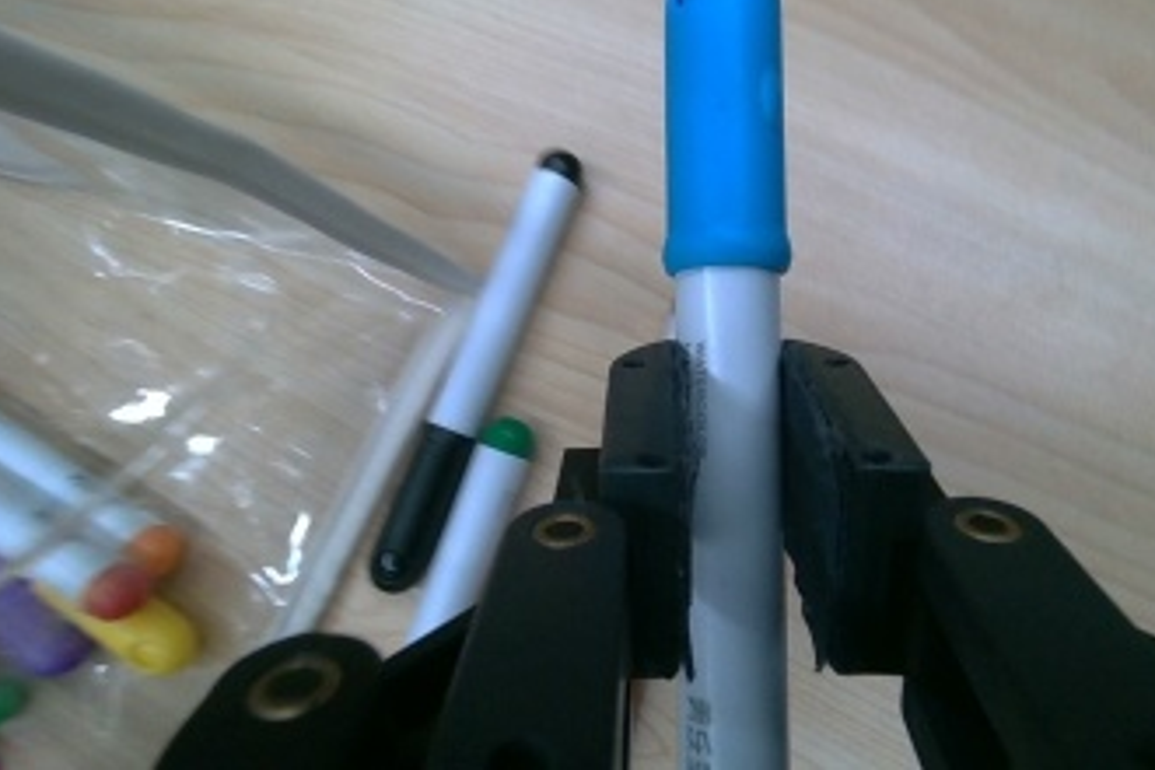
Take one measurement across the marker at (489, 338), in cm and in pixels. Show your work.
Physical size ≈ 13.5 cm
Opposite edges: (386, 590), (566, 154)
Size in pixels = √((566 − 386)² + (590 − 154)²) = 472 px
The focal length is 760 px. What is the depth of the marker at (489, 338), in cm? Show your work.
Depth = focal length × physical size / size in pixels = 760 × 13.5 / 472 = 21.7 cm
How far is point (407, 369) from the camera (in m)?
0.23
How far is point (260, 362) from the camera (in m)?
0.23
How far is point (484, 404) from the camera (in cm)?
21.7
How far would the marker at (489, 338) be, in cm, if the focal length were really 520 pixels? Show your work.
Depth = focal length × physical size / size in pixels = 520 × 13.5 / 472 = 14.9 cm
